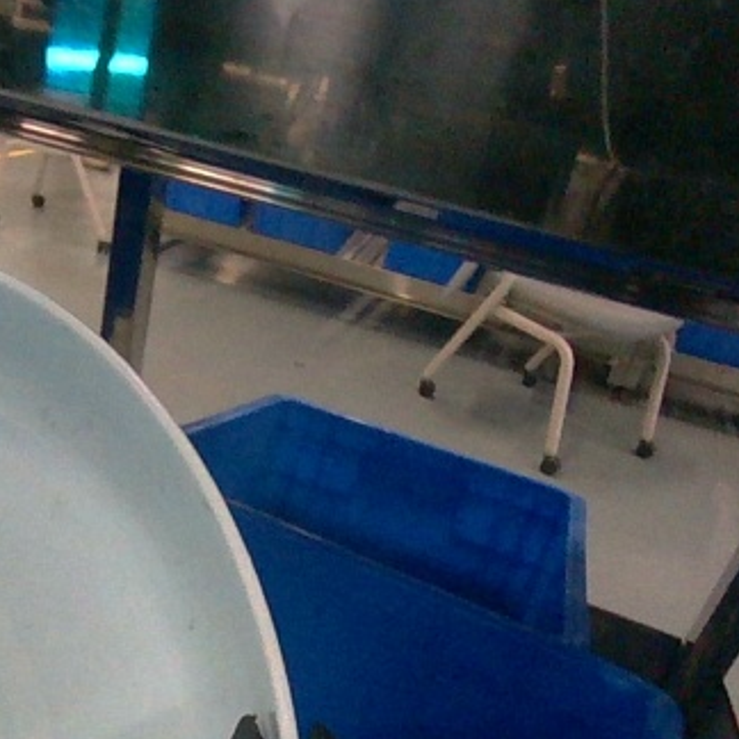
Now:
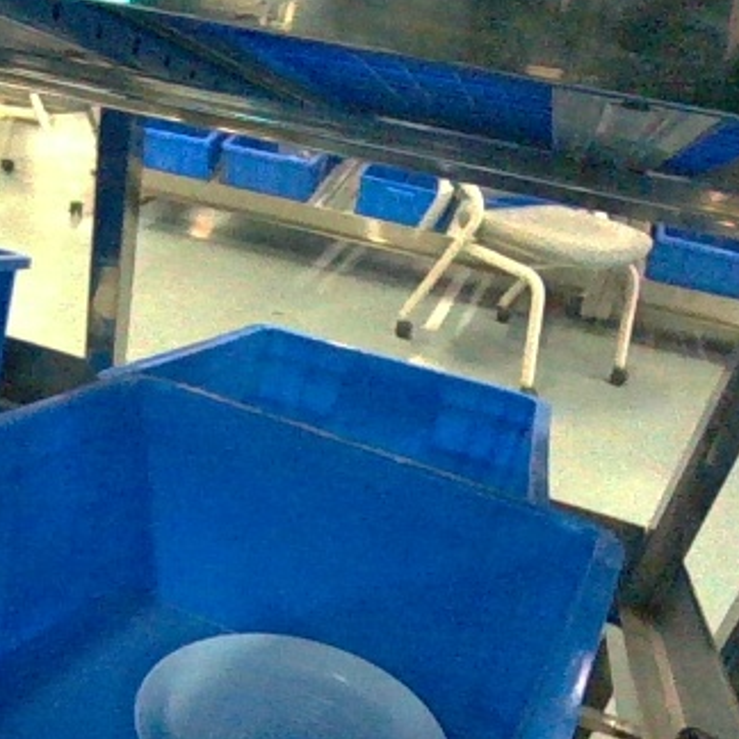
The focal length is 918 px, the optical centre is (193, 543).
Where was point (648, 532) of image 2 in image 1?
[686, 645]
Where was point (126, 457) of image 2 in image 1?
hidden
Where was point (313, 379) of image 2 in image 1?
[332, 457]
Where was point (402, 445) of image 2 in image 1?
[424, 533]
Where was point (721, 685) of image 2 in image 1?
out of view
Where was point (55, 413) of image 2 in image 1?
hidden
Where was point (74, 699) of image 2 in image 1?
out of view
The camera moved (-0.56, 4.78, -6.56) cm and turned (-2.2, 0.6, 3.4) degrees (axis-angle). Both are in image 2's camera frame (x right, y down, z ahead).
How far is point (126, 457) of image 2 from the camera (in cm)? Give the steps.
In image 1: hidden, so can't triangulate
Estimated depth ~ 62.2 cm
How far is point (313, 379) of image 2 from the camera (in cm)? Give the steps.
In image 1: (332, 457)
Lens distortion: small
Without the rotation = (332, 457) rotated by (2.2, -0.6, -3.4) degrees = (316, 414)
Shift in y = 414 - 379 = 35 px
Pixels from centre = 414 - 543 = -129 px
Depth = (focal length * move down - pixels from centre * move ahead) / shift = (918 * 4.78 - (-129) * (-6.56)) / 35 = (4388.04 - 846.24) / 35 = 3541.8 / 35 = 101.2 cm
